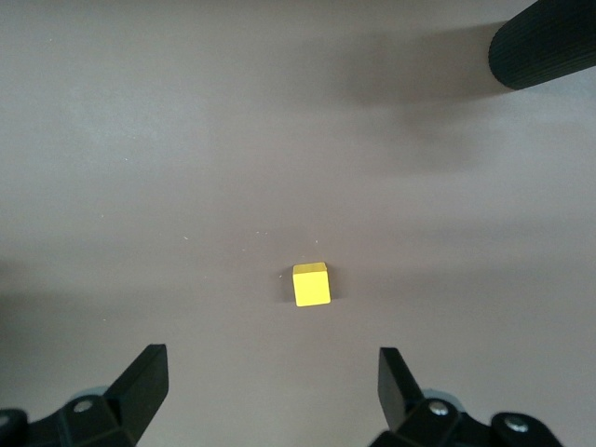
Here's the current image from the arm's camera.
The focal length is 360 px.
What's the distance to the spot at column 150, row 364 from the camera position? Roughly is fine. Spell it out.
thirteen centimetres
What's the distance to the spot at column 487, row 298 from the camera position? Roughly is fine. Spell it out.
fifty-seven centimetres
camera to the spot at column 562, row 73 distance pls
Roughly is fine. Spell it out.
forty-two centimetres
